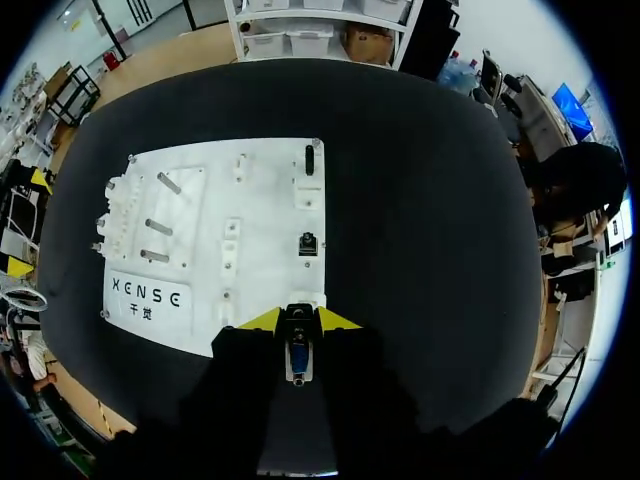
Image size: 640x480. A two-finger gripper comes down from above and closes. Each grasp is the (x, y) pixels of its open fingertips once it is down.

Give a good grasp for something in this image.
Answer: [[221, 164], [266, 170]]

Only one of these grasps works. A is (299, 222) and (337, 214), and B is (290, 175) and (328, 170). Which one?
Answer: B

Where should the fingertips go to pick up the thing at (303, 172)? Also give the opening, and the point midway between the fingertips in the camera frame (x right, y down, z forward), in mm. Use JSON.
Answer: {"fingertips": [[284, 177], [334, 167]], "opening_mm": 51, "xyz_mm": [1, -61, 202]}

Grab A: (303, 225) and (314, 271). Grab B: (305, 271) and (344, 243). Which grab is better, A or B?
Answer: A

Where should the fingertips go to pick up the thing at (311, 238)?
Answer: [[288, 244], [329, 249]]

